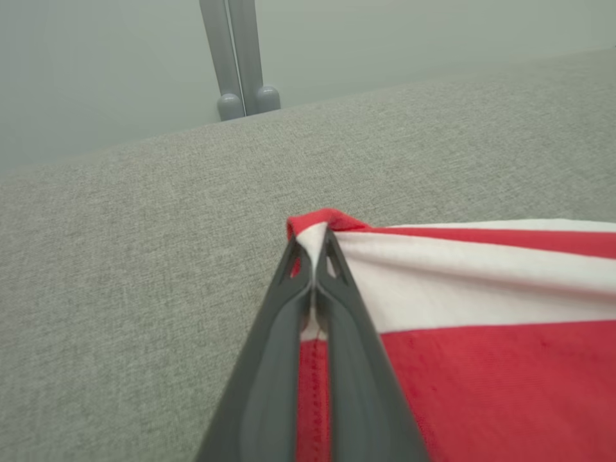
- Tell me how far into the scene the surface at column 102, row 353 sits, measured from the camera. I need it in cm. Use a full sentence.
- Measured from the camera, the surface at column 102, row 353 is 11.5 centimetres away.
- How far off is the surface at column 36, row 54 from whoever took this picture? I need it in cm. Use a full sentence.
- The depth of the surface at column 36, row 54 is 36.9 centimetres.
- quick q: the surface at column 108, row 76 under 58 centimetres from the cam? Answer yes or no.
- Yes
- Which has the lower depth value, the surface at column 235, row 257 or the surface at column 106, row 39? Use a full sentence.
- In the comparison between the surface at column 235, row 257 and the surface at column 106, row 39, the closer to the camera is the surface at column 235, row 257.
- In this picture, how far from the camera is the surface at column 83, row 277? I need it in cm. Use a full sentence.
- The surface at column 83, row 277 appears at a camera distance of 13.7 centimetres.
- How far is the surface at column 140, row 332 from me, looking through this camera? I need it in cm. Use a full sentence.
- Seen from the camera, the surface at column 140, row 332 lies at a depth of 12.0 centimetres.
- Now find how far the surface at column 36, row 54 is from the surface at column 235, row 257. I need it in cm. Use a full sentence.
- The segment joining the surface at column 235, row 257 and the surface at column 36, row 54 has a length of 45.2 centimetres.
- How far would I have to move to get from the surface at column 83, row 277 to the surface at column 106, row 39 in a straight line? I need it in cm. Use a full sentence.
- Going straight from the surface at column 83, row 277 to the surface at column 106, row 39 covers 40.3 centimetres.
